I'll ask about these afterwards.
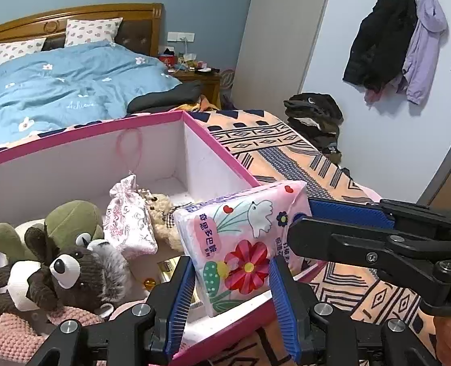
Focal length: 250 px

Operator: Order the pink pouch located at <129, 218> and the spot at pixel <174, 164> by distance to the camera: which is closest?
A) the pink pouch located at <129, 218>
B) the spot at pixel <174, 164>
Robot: A)
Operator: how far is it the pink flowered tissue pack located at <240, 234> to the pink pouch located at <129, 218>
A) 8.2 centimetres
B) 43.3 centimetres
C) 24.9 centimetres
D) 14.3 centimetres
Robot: D)
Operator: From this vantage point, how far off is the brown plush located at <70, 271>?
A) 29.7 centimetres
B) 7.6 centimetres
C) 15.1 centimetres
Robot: C)
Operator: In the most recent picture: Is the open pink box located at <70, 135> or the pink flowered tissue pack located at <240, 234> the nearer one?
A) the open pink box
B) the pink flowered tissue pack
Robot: B)
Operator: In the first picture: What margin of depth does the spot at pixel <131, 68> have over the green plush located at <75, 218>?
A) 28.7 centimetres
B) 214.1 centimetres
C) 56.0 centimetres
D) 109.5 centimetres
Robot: D)
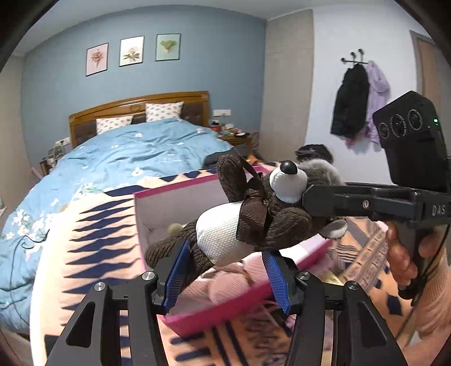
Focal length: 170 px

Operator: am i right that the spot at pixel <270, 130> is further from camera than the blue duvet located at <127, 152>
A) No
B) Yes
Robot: B)
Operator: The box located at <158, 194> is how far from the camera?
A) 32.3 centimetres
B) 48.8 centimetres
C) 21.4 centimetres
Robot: A)
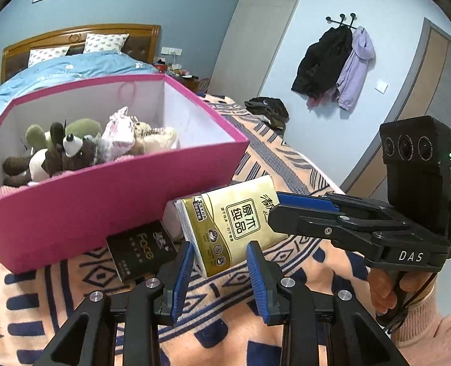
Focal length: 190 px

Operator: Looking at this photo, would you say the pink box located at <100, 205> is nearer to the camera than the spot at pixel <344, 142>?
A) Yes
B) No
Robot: A)
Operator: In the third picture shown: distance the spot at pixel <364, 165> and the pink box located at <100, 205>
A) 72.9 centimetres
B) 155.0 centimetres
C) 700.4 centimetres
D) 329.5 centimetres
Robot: B)
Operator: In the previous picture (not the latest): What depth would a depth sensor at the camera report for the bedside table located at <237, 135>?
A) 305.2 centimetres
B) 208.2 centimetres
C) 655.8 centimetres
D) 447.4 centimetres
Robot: B)
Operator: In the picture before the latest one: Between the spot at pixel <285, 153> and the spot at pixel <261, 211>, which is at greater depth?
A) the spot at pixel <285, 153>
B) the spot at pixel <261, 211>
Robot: A)
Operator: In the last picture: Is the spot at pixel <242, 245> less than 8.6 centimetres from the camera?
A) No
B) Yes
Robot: A)
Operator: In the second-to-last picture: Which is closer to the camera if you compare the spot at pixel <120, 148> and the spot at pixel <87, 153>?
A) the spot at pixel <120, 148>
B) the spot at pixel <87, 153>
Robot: A)
